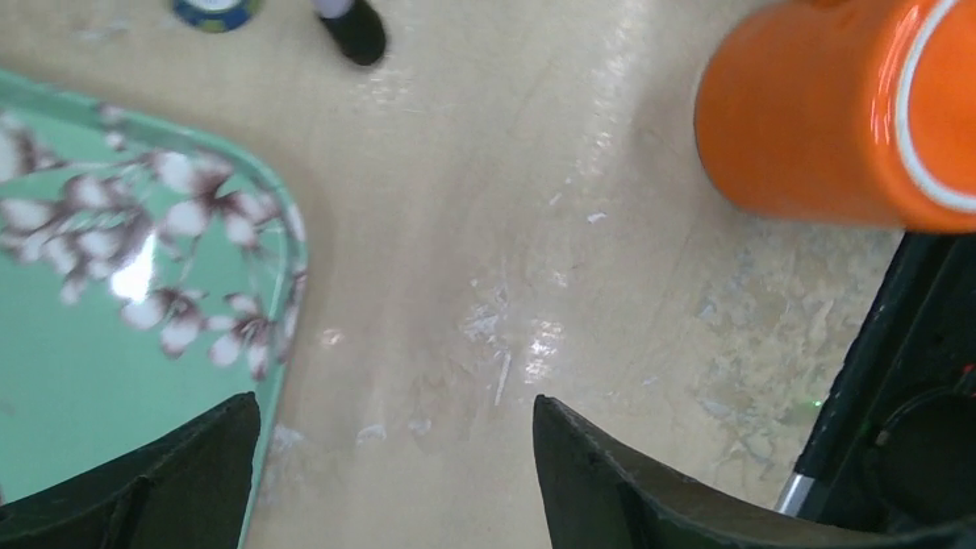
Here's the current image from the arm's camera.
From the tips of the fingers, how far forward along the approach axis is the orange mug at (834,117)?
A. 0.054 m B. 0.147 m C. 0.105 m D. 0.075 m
D
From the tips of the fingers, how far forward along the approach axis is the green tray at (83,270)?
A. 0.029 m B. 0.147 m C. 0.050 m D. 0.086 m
D
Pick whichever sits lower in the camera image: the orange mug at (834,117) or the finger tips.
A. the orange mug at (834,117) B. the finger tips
B
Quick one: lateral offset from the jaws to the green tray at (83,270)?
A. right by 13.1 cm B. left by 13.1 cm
B
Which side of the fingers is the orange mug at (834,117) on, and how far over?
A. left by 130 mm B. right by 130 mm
B
